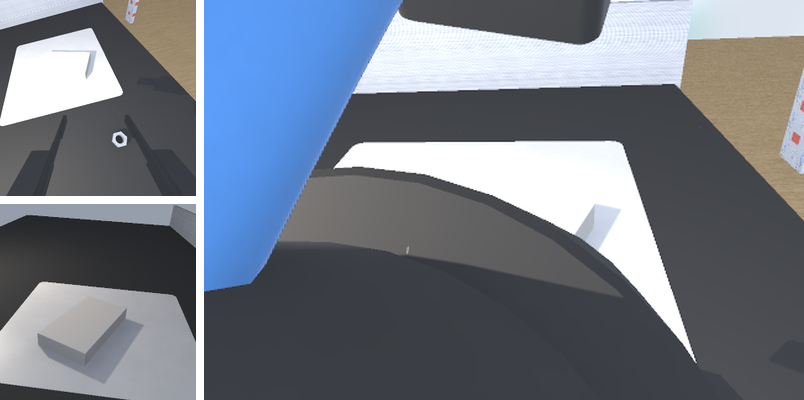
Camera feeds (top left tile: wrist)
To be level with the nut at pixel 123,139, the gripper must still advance 6.4cm.
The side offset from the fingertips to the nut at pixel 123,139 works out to 7.9cm to the right.
